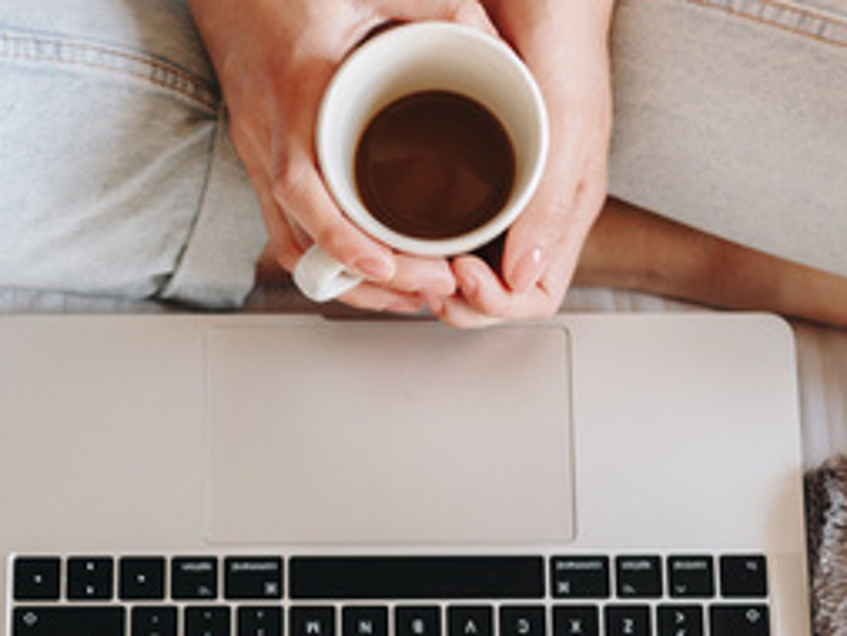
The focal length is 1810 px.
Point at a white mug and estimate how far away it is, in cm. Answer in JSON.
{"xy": [406, 78], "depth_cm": 58.4}
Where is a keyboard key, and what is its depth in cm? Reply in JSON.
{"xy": [416, 577], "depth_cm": 66.0}
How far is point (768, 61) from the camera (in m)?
0.643
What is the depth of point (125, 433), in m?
0.673
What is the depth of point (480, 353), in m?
0.677
